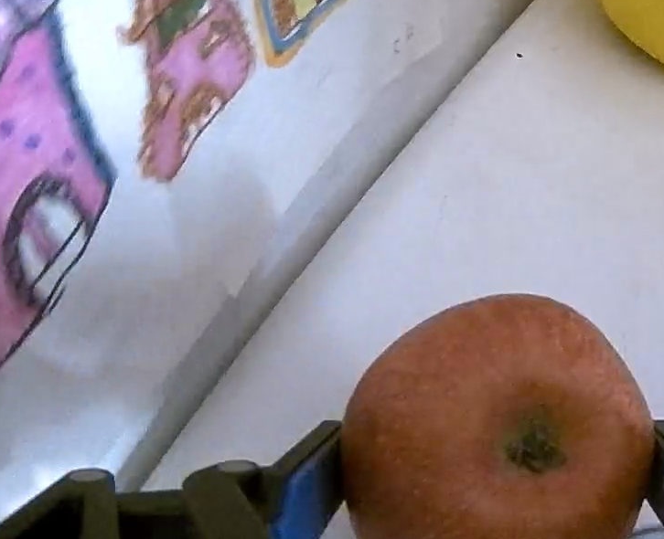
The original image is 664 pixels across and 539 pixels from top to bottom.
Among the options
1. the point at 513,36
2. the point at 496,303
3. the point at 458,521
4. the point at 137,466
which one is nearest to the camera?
the point at 458,521

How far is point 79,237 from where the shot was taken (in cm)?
13.6

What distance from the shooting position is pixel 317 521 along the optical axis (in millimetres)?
116

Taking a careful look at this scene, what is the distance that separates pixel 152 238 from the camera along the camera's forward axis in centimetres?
15.5

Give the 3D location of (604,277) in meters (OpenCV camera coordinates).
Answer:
(0.097, 0.003, 0.228)

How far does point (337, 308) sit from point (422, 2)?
0.131 meters

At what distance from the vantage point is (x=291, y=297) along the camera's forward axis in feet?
0.748

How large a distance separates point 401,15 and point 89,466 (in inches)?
7.49

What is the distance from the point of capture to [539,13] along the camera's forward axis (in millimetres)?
357

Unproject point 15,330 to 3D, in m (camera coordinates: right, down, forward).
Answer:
(-0.065, 0.012, 0.127)

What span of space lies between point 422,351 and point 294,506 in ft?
0.126

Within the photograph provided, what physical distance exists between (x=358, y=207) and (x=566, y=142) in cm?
9.9

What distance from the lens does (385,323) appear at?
0.220 metres

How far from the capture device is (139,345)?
0.525ft

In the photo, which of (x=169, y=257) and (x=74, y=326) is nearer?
(x=74, y=326)

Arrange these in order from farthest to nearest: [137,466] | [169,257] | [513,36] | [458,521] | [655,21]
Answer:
[513,36] > [655,21] > [137,466] > [169,257] > [458,521]

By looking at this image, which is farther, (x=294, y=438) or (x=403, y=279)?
(x=403, y=279)

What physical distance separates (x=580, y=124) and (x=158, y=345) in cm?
21.5

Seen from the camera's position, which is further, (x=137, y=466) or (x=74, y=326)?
(x=137, y=466)

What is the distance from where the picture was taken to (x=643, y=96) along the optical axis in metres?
0.304

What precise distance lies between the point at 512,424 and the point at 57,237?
9.6 centimetres

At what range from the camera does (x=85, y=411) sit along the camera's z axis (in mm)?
149

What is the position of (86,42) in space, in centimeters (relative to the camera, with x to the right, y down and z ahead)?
(-5.0, -4.3, 12.2)
